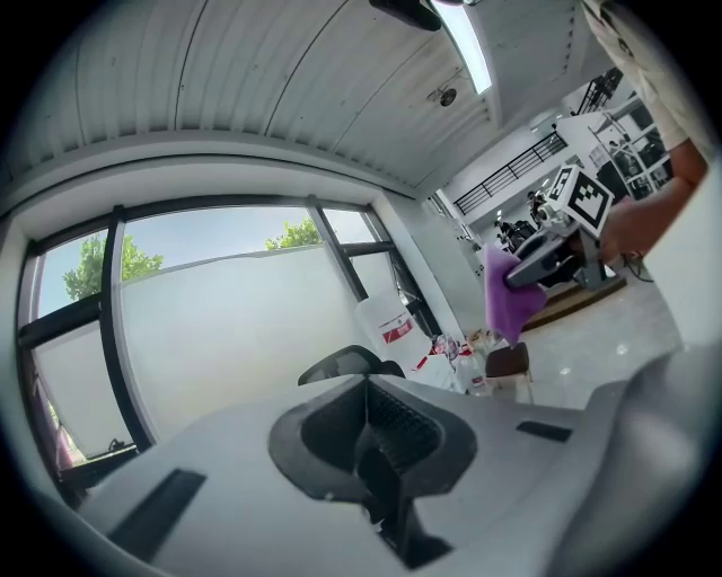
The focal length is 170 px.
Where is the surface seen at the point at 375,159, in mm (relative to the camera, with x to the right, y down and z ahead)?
(168, -1679, 1886)

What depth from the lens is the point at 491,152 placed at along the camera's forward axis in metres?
4.635

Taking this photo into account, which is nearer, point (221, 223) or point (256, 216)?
point (221, 223)

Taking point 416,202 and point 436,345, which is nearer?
point 436,345

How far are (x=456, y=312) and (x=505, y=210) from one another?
23.239ft

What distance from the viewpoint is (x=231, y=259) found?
1.017 metres

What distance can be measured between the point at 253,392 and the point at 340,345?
2.247 ft

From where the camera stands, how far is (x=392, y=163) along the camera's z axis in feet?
6.842

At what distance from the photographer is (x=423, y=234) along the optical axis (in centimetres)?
190.2

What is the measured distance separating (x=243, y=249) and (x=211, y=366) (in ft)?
2.746

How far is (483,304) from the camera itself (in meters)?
1.623

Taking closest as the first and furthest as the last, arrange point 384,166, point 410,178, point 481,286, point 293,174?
point 293,174 → point 481,286 → point 384,166 → point 410,178

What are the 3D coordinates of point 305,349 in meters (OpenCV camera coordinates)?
(-0.393, 0.424, 1.102)

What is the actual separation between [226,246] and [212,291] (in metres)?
0.376

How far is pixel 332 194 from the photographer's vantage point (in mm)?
1769

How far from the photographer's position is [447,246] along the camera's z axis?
1750 millimetres

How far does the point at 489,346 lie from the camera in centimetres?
137.6
